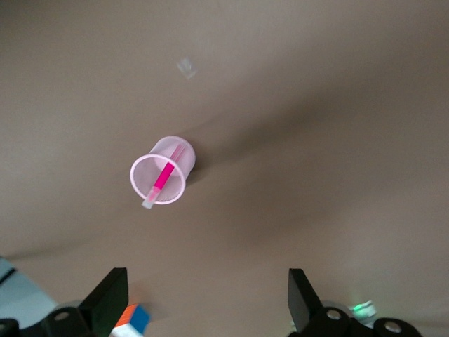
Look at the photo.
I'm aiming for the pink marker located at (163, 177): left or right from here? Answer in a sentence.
To grasp the pink marker located at (163, 177), the jaws have to slide left.
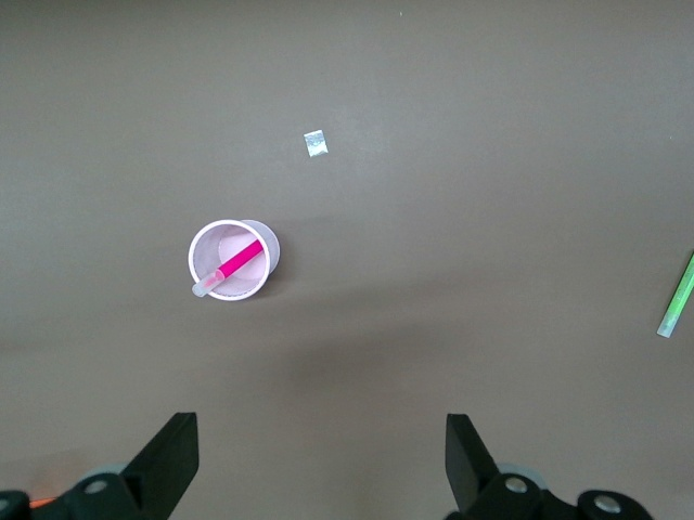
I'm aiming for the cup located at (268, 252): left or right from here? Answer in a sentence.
To grasp the cup located at (268, 252), the jaws have to slide left.
